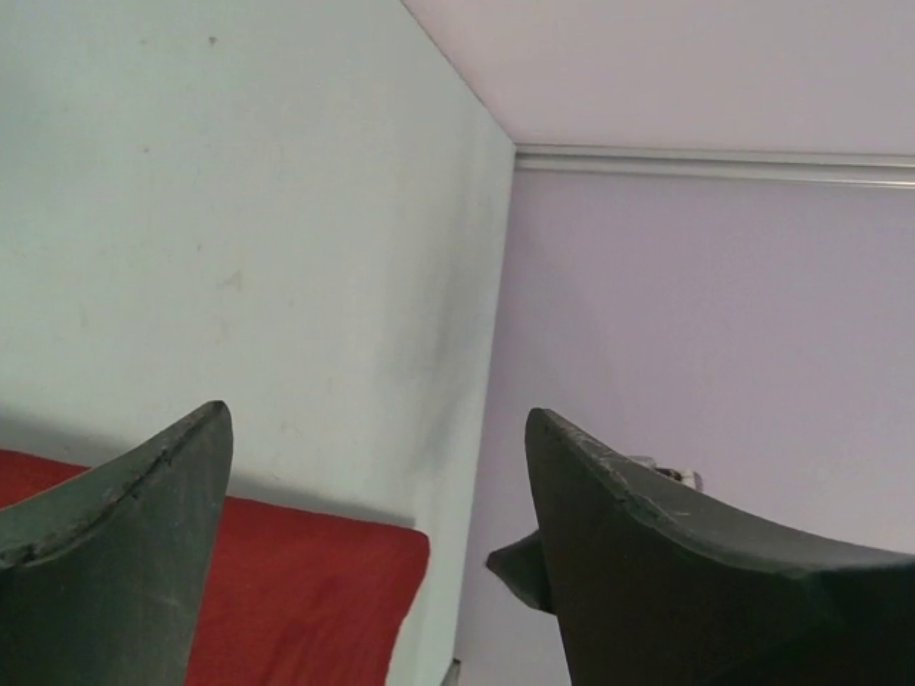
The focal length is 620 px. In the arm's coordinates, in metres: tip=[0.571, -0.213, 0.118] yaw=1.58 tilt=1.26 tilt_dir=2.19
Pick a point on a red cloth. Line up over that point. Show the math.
Red cloth: pixel (318, 575)
Going straight down, the gripper lands at: (68, 369)
Offset right in the picture ≈ 0.146 m
Offset up in the picture ≈ -0.180 m
Picture right, in the arm's axes = (cos(yaw), sin(yaw)) = (cos(1.58), sin(1.58)) = (-0.009, 1.000)
Picture up, in the arm's axes = (-sin(yaw), cos(yaw)) = (-1.000, -0.009)
Move = offset right × picture right + offset up × picture up = 0.146 × (-0.009, 1.000) + (-0.180) × (-1.000, -0.009) = (0.179, 0.148) m
Target = tip + move = (0.571, -0.213) + (0.179, 0.148) = (0.750, -0.065) m
Distance to move = √(0.179² + 0.148²) = 0.232 m
Lined up already (within 0.02 m)? 0.232 ≥ 0.02, so no
